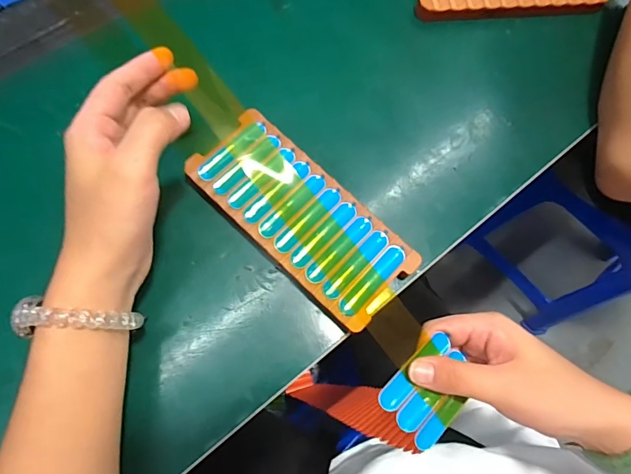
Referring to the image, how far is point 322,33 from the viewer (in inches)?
14.66

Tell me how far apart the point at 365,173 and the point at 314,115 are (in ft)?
0.211

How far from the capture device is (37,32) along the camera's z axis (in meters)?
0.359

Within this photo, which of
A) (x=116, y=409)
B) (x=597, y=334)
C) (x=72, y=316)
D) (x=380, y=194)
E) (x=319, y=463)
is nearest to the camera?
(x=72, y=316)

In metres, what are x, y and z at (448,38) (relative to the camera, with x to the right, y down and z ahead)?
(0.121, -0.180, 0.383)

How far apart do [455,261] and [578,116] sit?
814 millimetres

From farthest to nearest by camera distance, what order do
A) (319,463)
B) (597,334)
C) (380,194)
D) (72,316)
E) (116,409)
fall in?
(597,334) > (319,463) > (380,194) > (116,409) > (72,316)

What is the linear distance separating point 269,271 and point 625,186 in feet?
0.956

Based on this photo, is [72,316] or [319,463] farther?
[319,463]

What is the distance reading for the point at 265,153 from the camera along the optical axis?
0.320 meters

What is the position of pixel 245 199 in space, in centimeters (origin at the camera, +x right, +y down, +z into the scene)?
(-5.1, -2.8, 30.9)

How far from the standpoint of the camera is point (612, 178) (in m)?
0.343

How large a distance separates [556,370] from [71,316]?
279 mm

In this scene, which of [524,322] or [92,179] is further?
[524,322]

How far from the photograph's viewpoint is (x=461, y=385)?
25.0 cm

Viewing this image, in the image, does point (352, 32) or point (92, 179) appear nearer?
point (92, 179)

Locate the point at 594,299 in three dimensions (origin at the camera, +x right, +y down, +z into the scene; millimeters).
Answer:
(589, 131, 889)

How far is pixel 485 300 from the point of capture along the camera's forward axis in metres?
1.129

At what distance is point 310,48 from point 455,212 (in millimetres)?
187

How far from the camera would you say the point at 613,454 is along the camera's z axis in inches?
10.18

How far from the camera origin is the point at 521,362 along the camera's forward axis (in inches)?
10.05

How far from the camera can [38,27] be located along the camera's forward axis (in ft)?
1.186

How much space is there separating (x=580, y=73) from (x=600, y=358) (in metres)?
0.957
